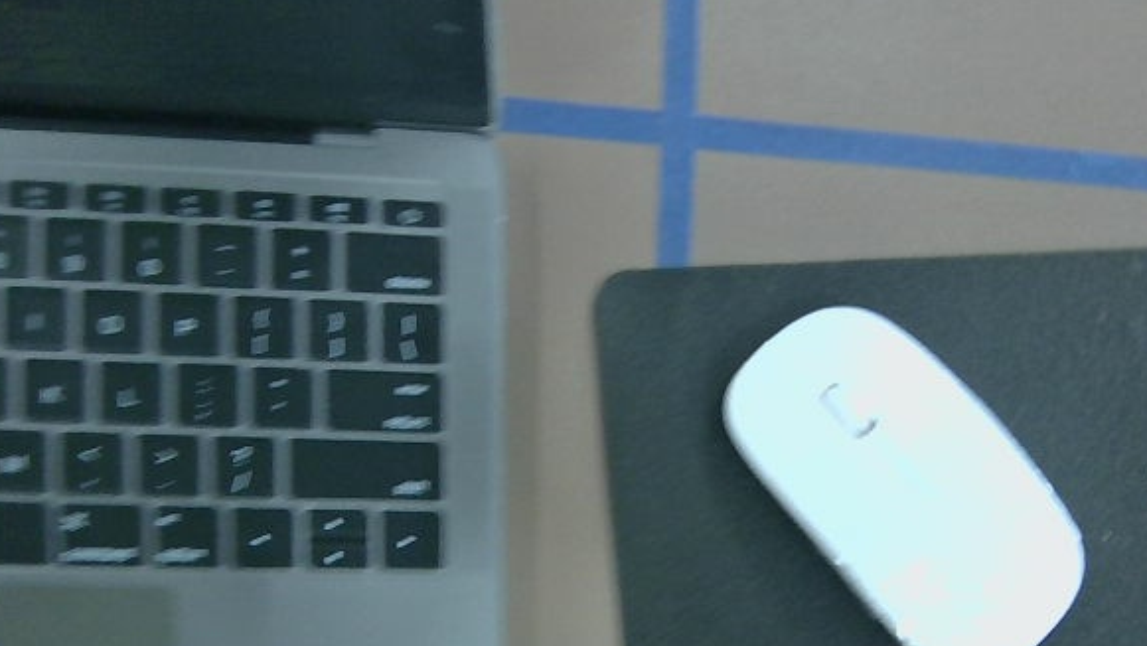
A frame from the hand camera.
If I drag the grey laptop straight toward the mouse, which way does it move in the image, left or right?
Right

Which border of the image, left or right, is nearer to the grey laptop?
Left

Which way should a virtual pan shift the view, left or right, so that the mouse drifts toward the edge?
Left

